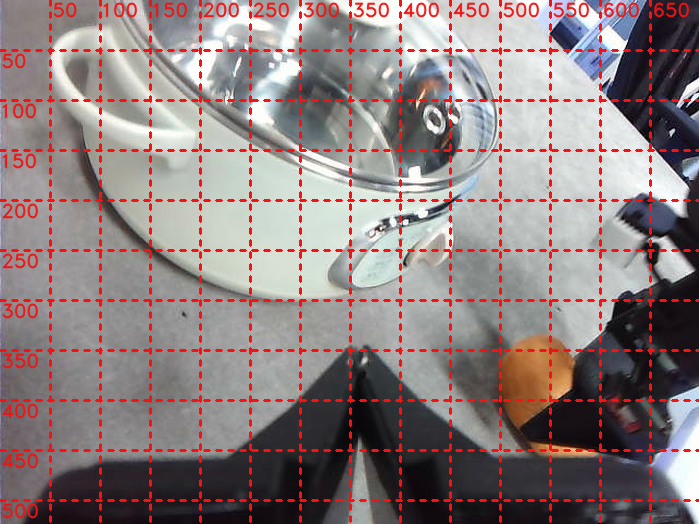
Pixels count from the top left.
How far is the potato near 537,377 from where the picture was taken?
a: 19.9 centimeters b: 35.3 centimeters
b
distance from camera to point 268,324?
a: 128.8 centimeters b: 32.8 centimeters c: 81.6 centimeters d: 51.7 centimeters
b
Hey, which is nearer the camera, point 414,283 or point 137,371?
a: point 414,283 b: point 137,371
b
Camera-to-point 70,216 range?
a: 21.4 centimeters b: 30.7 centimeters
b
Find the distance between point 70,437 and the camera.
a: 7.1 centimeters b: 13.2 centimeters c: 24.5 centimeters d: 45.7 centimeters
c
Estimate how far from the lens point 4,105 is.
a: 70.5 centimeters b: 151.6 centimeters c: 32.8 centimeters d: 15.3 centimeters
c
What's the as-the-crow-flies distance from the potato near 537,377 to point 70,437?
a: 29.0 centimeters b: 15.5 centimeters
a
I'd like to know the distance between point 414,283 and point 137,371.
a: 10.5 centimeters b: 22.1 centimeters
b
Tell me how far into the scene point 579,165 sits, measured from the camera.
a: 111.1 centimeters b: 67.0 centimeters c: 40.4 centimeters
b
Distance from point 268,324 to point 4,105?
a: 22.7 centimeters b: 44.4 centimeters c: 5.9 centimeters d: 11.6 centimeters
a
